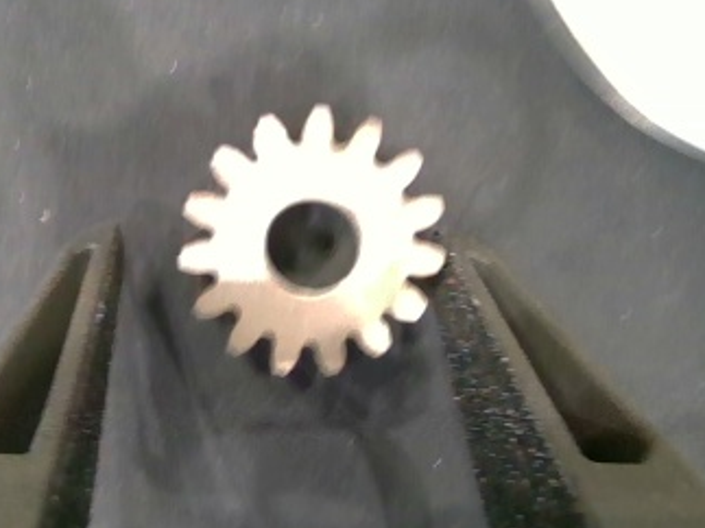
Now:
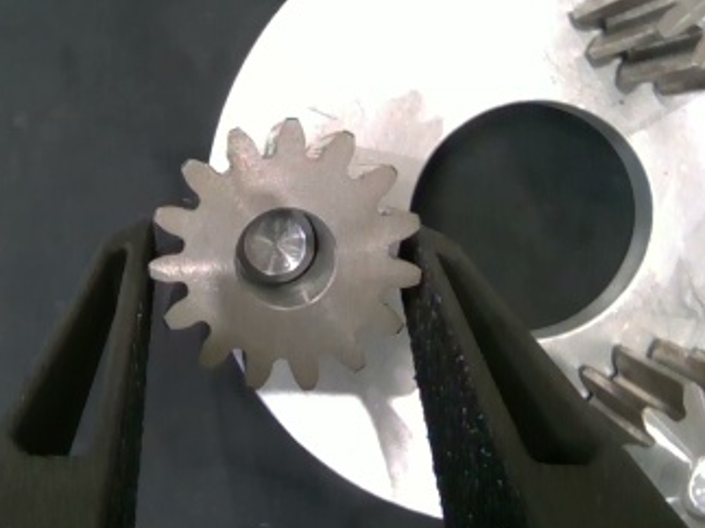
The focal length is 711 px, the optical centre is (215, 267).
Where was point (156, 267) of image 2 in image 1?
on the gripper
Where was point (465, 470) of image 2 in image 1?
on the gripper
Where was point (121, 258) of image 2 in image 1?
on the gripper
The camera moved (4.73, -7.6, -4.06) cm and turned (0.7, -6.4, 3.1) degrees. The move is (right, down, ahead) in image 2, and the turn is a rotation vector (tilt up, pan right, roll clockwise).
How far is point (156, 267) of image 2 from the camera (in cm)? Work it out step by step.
Match in image 1: it moves with the camera, so can't triangulate
Depth by eye ≈ 10.7 cm
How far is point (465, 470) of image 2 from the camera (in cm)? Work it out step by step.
Match in image 1: it moves with the camera, so can't triangulate
Depth by eye ≈ 9.1 cm
